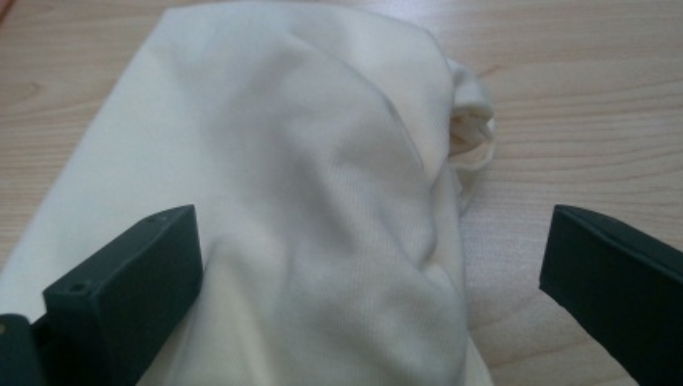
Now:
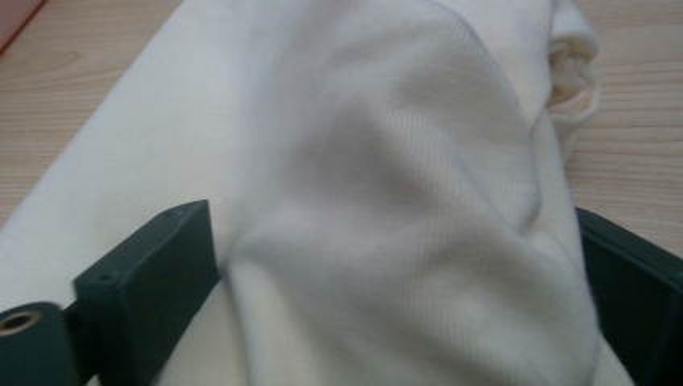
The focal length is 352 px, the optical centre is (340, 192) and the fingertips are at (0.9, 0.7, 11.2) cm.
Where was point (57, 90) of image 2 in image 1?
[22, 125]
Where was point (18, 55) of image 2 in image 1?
out of view
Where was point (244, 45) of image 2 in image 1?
[200, 77]
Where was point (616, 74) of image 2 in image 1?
[520, 108]
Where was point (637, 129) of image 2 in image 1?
[532, 160]
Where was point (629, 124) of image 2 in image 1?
[526, 155]
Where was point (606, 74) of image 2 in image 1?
[513, 108]
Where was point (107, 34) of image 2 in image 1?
[66, 64]
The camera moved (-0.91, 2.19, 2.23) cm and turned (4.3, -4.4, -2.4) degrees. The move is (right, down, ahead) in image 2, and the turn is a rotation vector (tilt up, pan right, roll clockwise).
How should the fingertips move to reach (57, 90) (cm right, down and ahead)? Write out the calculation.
Same point in image 1: (22, 125)
Lens distortion: small
Corrected for the turn = (22, 125) rotated by (-4.3, 4.4, 2.4) degrees = (74, 144)
Disparity in y = 144 - 90 = 54 px
Pixels from centre = 144 - 192 = -48 px
Depth = (focal length * move down - pixels from centre * move ahead) / disparity = (352 * 2.19 - (-48) * 2.23) / 54 = (770.88 - (-107.04)) / 54 = 877.92 / 54 = 16.3 cm
Right of the camera: about -13.3 cm
Down from the camera: about -4.8 cm
Offset = (right, down, depth) - fingertips = (-13.3, -4.8, 16.3) - (0.9, 0.7, 11.2) = (-14.2, -5.5, 5.1) cm
Is that point where the fingertips would close? no
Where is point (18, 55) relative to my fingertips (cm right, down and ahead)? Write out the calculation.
Same point in image 1: out of view, so can't triangulate
Depth by eye: about 18.1 cm
Right of the camera: about -16.7 cm
Down from the camera: about -7.1 cm
Offset = (right, down, depth) - fingertips = (-16.7, -7.1, 18.1) - (0.9, 0.7, 11.2) = (-17.6, -7.8, 6.9) cm
Is that point where the fingertips would close? no
